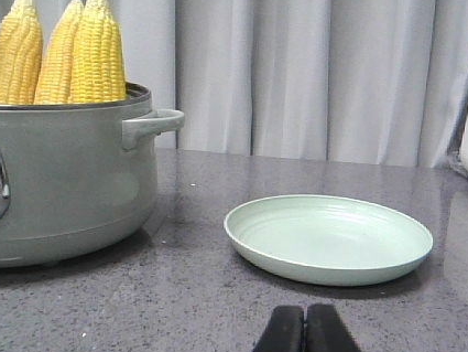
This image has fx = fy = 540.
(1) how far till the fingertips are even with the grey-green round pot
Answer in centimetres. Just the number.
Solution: 29.3
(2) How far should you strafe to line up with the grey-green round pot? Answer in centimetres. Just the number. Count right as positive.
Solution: -18.5
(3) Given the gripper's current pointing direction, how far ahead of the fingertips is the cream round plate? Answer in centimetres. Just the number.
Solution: 39.7
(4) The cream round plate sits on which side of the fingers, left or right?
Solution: right
